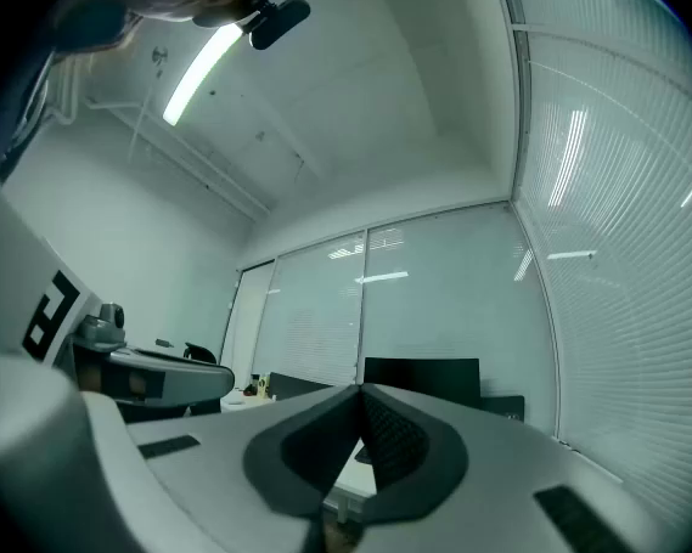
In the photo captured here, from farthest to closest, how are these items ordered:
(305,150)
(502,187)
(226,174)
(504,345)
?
(226,174) → (305,150) → (502,187) → (504,345)

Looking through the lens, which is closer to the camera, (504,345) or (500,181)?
(504,345)

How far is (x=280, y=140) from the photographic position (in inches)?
79.53

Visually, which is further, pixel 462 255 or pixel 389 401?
pixel 462 255

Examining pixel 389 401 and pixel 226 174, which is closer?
pixel 389 401

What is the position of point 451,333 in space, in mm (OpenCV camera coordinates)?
(604, 323, 921)

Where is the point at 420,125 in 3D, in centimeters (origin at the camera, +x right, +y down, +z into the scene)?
(79.5, -171.9, 167.4)

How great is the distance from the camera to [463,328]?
0.894m

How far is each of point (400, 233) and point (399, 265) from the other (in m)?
0.283

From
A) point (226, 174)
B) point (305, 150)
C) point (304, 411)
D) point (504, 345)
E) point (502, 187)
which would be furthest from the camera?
point (226, 174)

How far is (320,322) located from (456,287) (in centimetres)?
104.4

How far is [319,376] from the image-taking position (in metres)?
1.266

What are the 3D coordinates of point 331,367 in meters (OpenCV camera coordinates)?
(-0.113, 0.663, 1.245)

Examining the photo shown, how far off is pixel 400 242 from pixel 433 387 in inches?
40.03

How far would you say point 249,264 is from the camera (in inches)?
98.97

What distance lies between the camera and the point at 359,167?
209.7 cm

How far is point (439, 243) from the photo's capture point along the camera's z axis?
118.9cm

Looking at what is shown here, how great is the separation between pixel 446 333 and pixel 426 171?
145.3 cm

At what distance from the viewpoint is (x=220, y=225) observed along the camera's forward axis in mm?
2598

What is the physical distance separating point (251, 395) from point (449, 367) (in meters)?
1.624

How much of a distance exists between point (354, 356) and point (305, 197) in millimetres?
2150

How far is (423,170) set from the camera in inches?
60.70

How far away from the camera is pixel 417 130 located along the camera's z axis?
1.723 m
